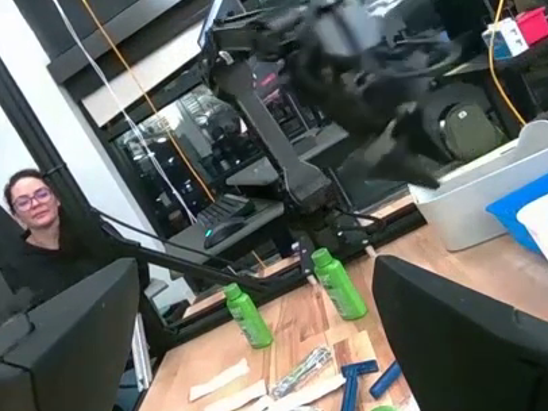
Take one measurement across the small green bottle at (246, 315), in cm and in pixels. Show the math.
True span ≈ 10.1 cm
Edge pixels: (228, 285), (265, 346)
Span in the image = √((265 - 228)² + (346 - 285)²) = 71 px
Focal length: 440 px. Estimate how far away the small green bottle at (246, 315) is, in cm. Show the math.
Distance from the camera = focal length × true span / span in the image = 440 × 10.1 / 71 = 62.6 cm
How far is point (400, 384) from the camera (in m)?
0.410
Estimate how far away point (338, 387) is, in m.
0.451
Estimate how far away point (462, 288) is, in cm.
8.5
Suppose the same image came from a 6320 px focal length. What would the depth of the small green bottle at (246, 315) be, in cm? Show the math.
Distance from the camera = focal length × true span / span in the image = 6320 × 10.1 / 71 = 899.0 cm
